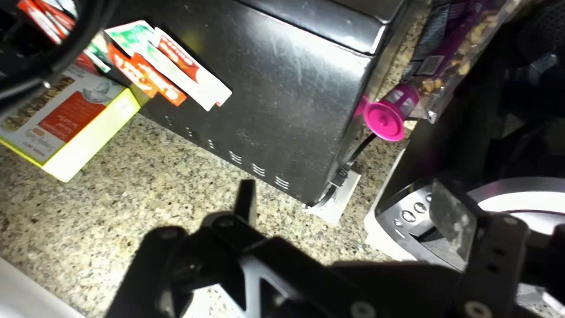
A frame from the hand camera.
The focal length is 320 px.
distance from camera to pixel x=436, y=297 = 3.3 inches
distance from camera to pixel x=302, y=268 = 3.4 inches
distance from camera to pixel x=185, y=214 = 22.2 inches
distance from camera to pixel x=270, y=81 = 11.8 inches
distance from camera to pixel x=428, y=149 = 14.4 inches
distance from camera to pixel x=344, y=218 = 22.6 inches
